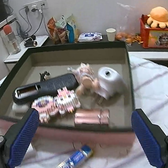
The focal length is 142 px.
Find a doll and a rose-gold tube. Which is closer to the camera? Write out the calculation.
Doll: pixel (86, 76), depth ~ 25.9 cm
Rose-gold tube: pixel (92, 116), depth ~ 20.5 cm
Depths: 20.5 < 25.9
Answer: rose-gold tube
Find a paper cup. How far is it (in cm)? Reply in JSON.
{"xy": [110, 33], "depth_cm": 105.5}
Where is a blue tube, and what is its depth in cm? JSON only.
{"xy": [72, 162], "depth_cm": 18.4}
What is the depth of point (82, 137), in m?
0.202
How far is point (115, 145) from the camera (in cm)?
20.7
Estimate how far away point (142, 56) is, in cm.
89.1
